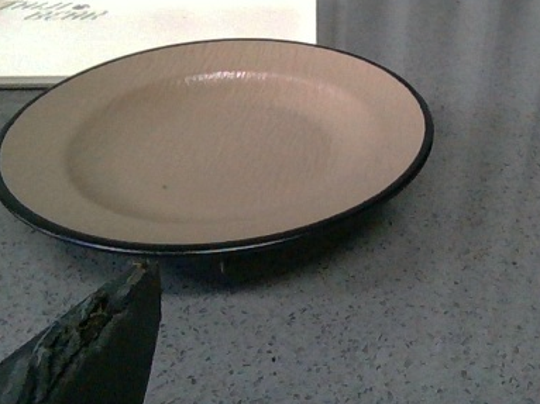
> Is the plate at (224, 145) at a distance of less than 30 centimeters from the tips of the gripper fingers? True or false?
true
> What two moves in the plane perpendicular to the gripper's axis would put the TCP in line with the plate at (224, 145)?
left 7.1 centimeters, then down 9.5 centimeters
